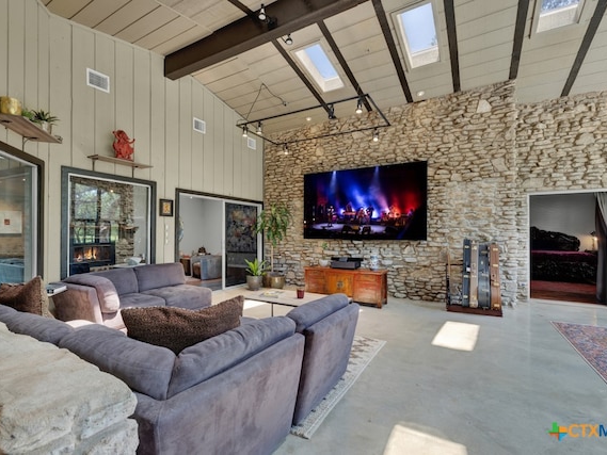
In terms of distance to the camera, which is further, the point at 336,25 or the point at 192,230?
the point at 192,230

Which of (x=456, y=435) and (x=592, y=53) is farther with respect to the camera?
(x=592, y=53)

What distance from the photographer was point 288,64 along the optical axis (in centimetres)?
527

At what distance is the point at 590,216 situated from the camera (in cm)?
810

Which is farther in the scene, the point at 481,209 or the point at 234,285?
the point at 234,285

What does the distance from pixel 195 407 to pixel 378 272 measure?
4681 mm

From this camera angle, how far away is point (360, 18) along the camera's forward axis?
4209 mm

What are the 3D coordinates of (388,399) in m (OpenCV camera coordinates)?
(0.67, 1.36, 2.45)

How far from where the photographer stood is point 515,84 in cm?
522

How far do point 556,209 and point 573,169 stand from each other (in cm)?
379

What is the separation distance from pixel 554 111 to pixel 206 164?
6.51 meters

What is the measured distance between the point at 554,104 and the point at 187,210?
8482mm

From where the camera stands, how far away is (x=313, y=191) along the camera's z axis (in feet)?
22.7

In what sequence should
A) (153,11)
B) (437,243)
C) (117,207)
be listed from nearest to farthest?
(153,11) → (117,207) → (437,243)

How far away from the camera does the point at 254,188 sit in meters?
7.51

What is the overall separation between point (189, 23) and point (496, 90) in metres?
5.08

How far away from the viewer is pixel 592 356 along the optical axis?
3.28 metres

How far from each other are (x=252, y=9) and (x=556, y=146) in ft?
18.3

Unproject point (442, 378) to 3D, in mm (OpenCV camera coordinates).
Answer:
(1247, 1364, 2783)

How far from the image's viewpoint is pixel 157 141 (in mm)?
5216

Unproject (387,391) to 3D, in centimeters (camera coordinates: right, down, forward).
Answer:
(70, 136, 256)

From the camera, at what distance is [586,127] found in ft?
17.4

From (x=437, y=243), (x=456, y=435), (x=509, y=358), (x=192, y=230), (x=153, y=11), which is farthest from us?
(x=192, y=230)
